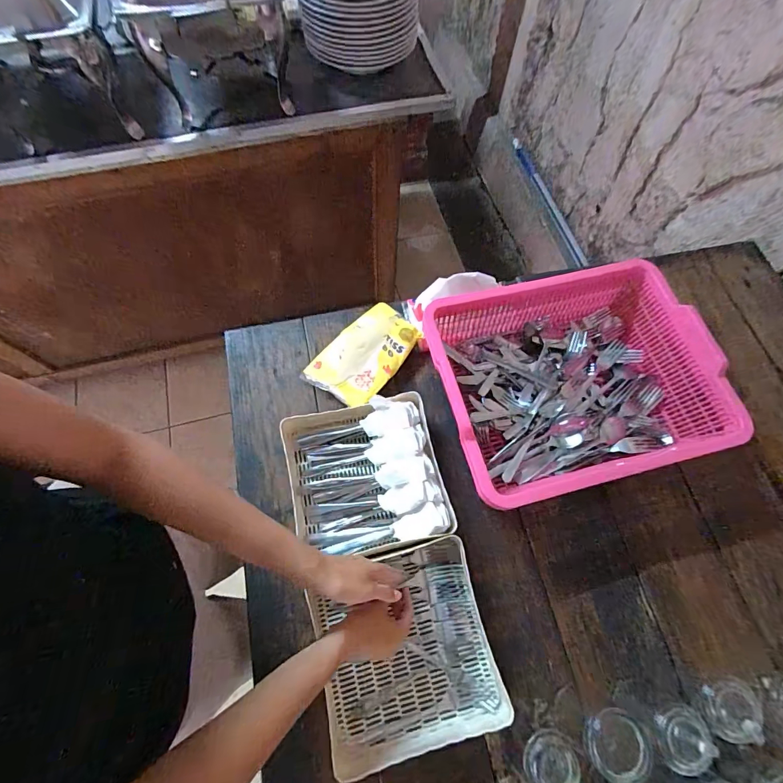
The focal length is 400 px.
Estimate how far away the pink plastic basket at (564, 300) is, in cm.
62.1
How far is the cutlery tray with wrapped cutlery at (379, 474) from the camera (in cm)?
58.8
